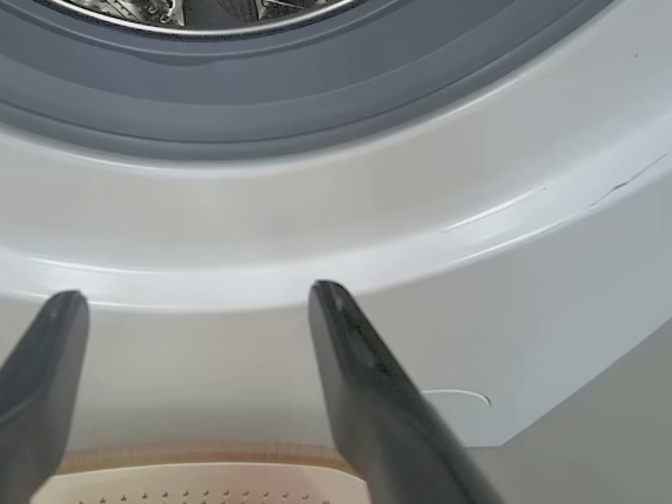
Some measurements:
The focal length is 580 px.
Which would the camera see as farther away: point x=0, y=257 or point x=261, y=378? Point x=261, y=378
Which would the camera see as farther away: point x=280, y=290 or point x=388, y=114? Point x=280, y=290
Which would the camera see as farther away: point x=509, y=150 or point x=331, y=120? Point x=509, y=150
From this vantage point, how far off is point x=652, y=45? 21 cm
